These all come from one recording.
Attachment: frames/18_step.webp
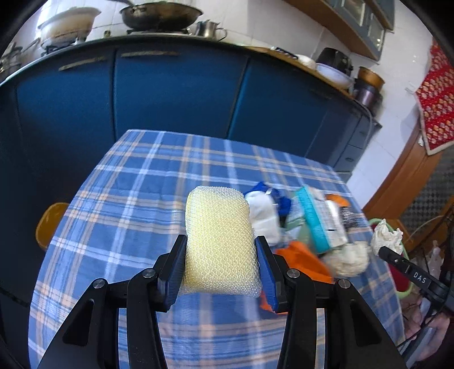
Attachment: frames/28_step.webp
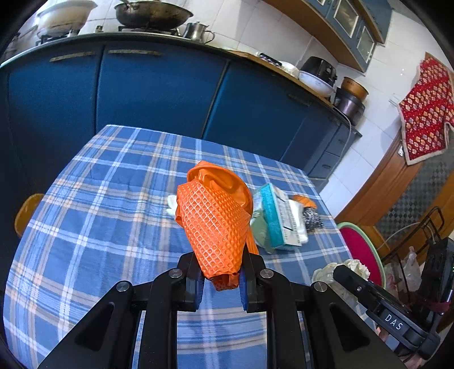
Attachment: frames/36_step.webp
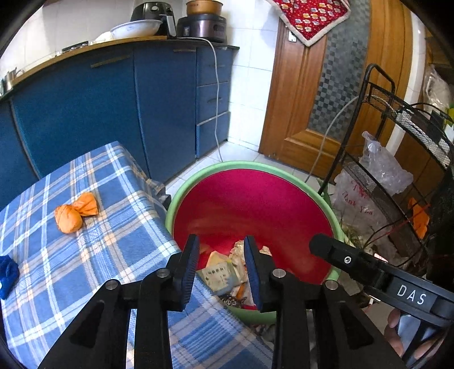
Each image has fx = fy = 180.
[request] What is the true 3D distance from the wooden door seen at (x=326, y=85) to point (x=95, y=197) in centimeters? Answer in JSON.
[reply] {"estimate_cm": 116.0}
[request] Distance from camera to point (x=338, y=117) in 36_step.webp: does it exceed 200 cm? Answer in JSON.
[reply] {"estimate": false}
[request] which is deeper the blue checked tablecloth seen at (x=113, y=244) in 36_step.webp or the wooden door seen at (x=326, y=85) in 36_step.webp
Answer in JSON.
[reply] {"estimate": "wooden door"}
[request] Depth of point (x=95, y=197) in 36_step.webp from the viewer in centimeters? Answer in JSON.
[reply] {"estimate_cm": 19.5}
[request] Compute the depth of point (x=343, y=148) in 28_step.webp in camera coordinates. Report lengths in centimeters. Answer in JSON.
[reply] {"estimate_cm": 109.7}
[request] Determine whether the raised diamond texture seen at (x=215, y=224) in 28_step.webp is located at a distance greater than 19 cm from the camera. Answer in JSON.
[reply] {"estimate": false}
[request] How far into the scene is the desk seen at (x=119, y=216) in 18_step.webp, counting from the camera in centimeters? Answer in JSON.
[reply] {"estimate_cm": 19.9}
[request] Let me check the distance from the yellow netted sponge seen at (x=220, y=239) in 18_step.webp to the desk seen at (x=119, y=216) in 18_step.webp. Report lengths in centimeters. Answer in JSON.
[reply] {"estimate_cm": 16.2}
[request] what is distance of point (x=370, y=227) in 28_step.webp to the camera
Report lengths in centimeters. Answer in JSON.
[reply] {"estimate_cm": 98.2}
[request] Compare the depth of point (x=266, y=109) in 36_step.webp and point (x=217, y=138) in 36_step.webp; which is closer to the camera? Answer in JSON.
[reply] {"estimate": "point (x=266, y=109) in 36_step.webp"}
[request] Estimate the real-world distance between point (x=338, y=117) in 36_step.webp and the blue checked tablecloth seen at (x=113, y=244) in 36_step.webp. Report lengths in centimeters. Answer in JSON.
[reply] {"estimate_cm": 119.8}
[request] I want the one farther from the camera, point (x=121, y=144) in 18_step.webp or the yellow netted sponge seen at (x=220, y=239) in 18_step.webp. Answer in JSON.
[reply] {"estimate": "point (x=121, y=144) in 18_step.webp"}
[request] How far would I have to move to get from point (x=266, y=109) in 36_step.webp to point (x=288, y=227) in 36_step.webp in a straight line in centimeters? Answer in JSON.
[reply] {"estimate_cm": 103.5}
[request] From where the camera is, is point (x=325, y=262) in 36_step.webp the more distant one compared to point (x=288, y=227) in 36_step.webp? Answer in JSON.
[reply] {"estimate": false}
